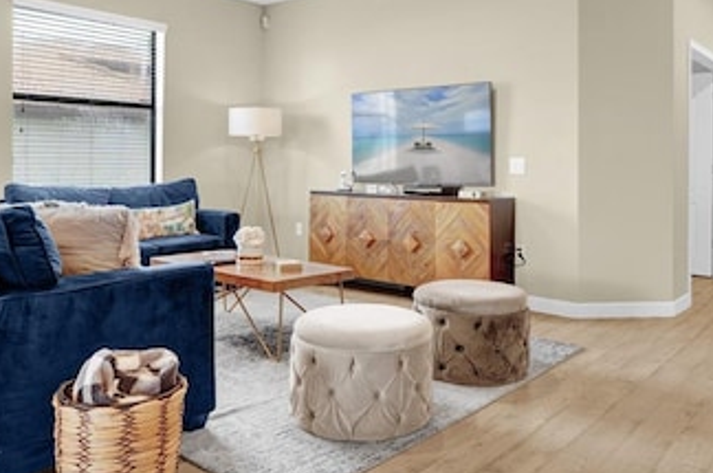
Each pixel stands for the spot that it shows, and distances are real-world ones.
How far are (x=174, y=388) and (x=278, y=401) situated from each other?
951mm

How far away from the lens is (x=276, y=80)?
6.72 meters

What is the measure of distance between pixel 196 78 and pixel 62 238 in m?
3.97

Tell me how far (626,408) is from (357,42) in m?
4.09

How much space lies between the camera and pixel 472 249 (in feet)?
15.8

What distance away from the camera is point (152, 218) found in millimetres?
5188

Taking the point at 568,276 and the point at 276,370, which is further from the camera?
the point at 568,276

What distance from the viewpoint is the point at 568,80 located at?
15.2 ft

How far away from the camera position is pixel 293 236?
6673 millimetres

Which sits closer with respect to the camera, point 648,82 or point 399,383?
point 399,383

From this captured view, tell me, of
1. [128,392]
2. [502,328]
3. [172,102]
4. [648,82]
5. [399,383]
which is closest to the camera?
[128,392]

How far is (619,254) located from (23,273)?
3907mm

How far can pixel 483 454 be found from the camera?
2548 millimetres

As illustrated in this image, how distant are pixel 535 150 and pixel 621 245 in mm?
923

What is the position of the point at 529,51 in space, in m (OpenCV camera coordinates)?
(1.32, -1.41, 4.83)

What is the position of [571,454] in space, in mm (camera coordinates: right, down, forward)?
(817, 816, 2542)

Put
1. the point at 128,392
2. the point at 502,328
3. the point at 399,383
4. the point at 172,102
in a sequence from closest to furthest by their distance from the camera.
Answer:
the point at 128,392
the point at 399,383
the point at 502,328
the point at 172,102

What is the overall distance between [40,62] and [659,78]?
4736mm

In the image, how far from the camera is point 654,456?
252 cm

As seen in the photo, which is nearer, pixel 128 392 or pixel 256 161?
pixel 128 392

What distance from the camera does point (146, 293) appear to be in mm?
2489

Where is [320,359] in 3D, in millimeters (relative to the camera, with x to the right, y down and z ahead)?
(-140, 477, 2647)

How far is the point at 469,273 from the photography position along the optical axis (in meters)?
4.82
